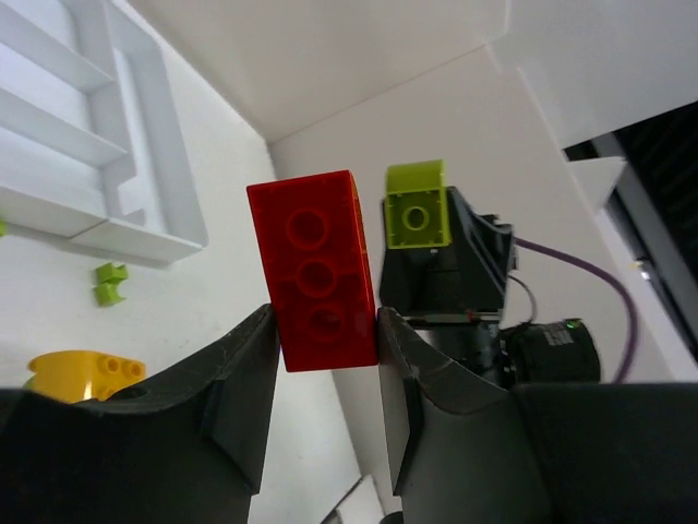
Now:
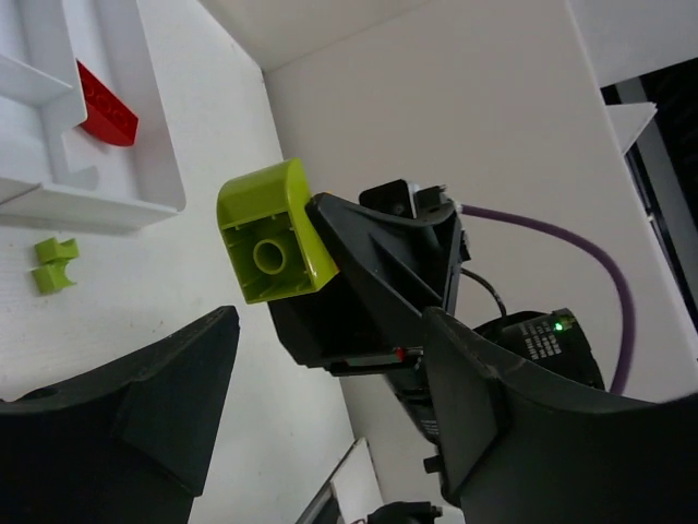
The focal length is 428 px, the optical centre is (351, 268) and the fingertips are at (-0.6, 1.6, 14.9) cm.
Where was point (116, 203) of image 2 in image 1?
[159, 237]
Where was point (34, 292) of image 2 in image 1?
[95, 304]
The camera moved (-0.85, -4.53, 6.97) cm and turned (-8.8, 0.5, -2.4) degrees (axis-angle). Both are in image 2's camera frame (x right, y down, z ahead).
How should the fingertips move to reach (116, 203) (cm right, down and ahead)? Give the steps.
Match in image 1: (159, 237)
Lens distortion: small
With the camera's turn undone = (159, 237) rotated by (8.8, -0.5, 2.4) degrees = (153, 161)
Shift in y = 161 - 203 = -42 px
Pixels from centre = 161 - 268 = -107 px
Depth = (focal length * move down - pixels from centre * move ahead) / shift = (428 * (-4.53) - (-107) * 6.97) / (-42) = (-1938.84 - (-745.79)) / (-42) = -1193.05 / (-42) = 28.4 cm
Right of the camera ~ -15.8 cm
Down from the camera ~ -4.3 cm
From the fingertips = (right, down, depth) - fingertips = (-15.8, -4.3, 28.4) - (-0.6, 1.6, 14.9) = (-15.2, -5.9, 13.5) cm
Between the fingers? no
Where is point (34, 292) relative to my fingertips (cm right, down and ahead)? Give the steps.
Match in image 1: (95, 304)
Lens distortion: small
With the camera's turn undone = (95, 304) rotated by (8.8, -0.5, 2.4) degrees = (90, 227)
Shift in y = 227 - 292 = -65 px
Pixels from centre = 227 - 268 = -41 px
Depth = (focal length * move down - pixels from centre * move ahead) / shift = (428 * (-4.53) - (-41) * 6.97) / (-65) = (-1938.84 - (-285.77)) / (-65) = -1653.07 / (-65) = 25.4 cm
Right of the camera ~ -19.1 cm
Down from the camera ~ 1.4 cm
From the fingertips = (right, down, depth) - fingertips = (-19.1, 1.4, 25.4) - (-0.6, 1.6, 14.9) = (-18.5, -0.2, 10.5) cm
Between the fingers? no
